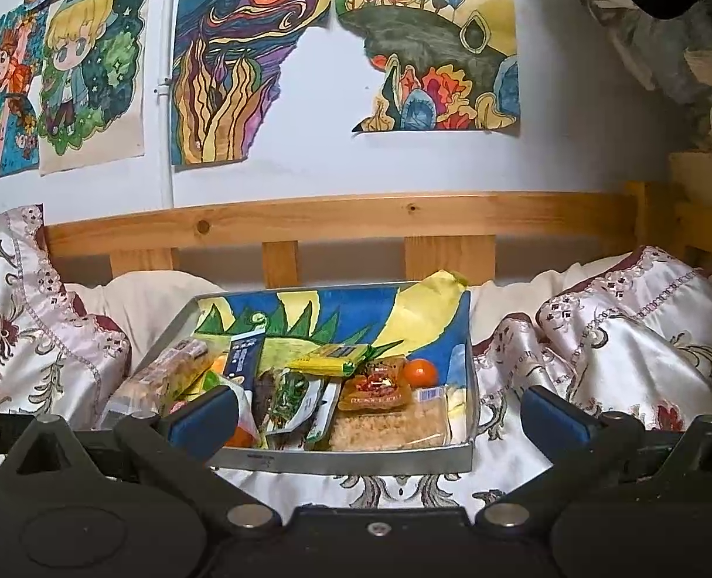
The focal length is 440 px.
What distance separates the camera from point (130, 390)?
0.379m

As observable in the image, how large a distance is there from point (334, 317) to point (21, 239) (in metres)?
0.506

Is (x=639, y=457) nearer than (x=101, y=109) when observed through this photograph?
Yes

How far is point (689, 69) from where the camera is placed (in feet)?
0.969

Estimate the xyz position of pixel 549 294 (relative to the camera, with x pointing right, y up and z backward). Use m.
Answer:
(0.213, -0.007, -0.451)

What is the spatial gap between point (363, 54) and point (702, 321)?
1.771ft

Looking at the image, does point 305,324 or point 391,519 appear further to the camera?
point 305,324

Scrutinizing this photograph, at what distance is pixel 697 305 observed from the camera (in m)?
0.301

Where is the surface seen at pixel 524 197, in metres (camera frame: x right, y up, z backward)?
(0.215, 0.117, -0.524)

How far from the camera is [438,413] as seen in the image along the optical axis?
344 mm

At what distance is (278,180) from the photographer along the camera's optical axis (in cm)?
62.2

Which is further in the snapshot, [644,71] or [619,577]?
[644,71]

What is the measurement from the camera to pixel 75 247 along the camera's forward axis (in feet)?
2.014

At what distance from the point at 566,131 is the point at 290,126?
40.4cm

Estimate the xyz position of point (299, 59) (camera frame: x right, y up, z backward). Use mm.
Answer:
(-85, 333, -573)

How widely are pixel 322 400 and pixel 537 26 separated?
1.908 ft

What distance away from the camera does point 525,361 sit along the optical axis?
34.4 cm

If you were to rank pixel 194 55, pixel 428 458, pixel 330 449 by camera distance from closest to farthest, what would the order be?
pixel 428 458 → pixel 330 449 → pixel 194 55

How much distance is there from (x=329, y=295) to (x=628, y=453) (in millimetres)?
479

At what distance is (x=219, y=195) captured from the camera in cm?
63.6

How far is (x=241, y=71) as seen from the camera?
0.582m

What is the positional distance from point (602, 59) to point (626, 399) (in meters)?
0.519

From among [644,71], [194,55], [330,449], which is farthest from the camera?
[194,55]
